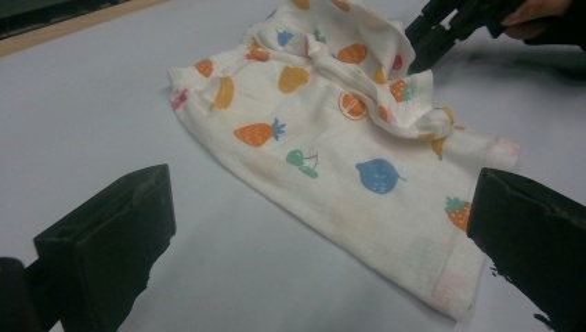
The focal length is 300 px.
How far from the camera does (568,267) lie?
0.06m

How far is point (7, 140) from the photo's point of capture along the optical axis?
0.22m

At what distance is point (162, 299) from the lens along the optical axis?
148 millimetres

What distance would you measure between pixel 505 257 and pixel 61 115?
300 millimetres

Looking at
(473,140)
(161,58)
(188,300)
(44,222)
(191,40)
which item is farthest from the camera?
(191,40)

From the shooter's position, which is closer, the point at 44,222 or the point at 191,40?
the point at 44,222

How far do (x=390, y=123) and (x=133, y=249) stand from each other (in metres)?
0.20

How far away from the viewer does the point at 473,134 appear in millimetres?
218

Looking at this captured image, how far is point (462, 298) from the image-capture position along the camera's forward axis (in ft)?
0.50

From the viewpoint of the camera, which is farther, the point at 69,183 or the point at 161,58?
the point at 161,58

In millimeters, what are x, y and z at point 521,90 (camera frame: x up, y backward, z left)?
(72, -284, -218)

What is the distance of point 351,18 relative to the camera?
11.01 inches

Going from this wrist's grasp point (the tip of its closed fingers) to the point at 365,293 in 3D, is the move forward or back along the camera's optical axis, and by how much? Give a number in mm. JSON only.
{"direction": "forward", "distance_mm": 39}

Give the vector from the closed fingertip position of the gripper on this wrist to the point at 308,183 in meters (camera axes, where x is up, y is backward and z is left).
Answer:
(-0.004, -0.085, -0.001)

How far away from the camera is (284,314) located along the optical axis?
145mm

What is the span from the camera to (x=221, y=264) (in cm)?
16.1

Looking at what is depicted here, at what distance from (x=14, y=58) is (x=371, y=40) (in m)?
0.35

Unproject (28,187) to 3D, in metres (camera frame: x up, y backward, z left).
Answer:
(-0.013, -0.191, 0.170)

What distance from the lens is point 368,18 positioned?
0.883 ft

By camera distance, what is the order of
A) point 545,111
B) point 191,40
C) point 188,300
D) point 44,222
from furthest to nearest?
point 191,40
point 545,111
point 44,222
point 188,300

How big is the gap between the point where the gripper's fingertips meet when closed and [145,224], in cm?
6.2

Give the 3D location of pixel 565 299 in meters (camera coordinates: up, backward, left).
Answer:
(-0.027, -0.061, -0.056)

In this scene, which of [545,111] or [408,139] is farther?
[545,111]

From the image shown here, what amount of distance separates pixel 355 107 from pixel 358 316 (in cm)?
15.4

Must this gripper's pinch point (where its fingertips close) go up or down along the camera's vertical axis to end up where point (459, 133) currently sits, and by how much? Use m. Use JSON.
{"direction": "up", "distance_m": 0.032}

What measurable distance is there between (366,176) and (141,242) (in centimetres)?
15.7

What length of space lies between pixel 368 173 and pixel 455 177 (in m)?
0.06
